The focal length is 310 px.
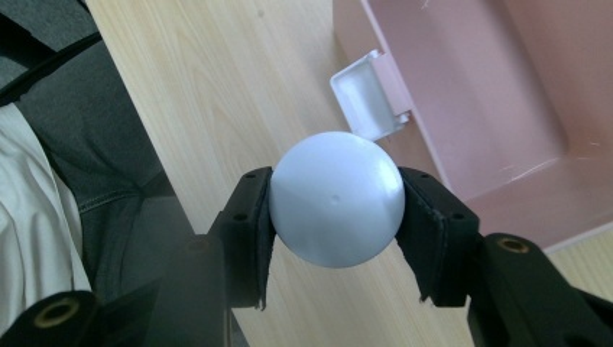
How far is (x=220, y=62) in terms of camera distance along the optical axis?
0.296m

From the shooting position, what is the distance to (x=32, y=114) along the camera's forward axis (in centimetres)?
37.5

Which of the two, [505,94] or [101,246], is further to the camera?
[101,246]

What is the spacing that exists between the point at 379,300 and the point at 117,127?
36.2 centimetres

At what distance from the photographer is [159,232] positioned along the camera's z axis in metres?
0.395

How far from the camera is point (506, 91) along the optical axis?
0.275 m

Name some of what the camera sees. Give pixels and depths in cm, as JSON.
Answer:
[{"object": "smooth white ball", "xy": [336, 198], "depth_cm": 9.1}]

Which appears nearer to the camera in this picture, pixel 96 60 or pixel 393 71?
pixel 393 71

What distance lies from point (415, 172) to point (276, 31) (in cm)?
23.9

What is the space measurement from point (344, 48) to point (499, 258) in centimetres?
25.0

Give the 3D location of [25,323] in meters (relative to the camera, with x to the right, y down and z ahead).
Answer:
(-0.046, 0.025, 0.052)

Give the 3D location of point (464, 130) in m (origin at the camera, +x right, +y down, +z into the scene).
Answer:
(0.142, -0.039, 0.279)

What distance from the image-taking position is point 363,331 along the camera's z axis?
0.292 meters

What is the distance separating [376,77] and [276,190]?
0.099 metres

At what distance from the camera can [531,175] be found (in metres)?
0.273

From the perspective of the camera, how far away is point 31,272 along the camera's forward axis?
324 mm

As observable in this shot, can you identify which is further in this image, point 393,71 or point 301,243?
point 393,71

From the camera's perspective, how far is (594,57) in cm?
23.4
